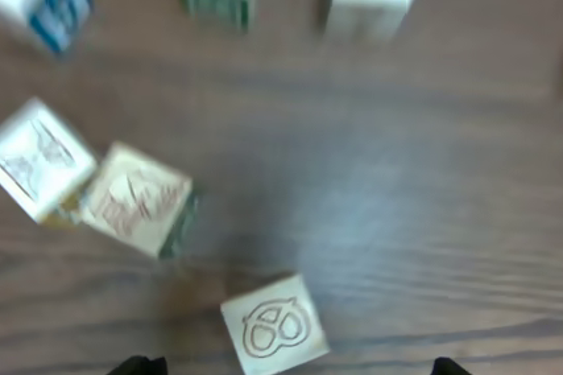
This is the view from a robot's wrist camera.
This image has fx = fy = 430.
The white cube at column 272, row 321 measures 3.0 cm across.
The camera sees the white cube at column 272, row 321 at a depth of 14.6 cm.
The z-distance from the camera to the pale wooden cube at column 34, row 156 is 14.7 cm.
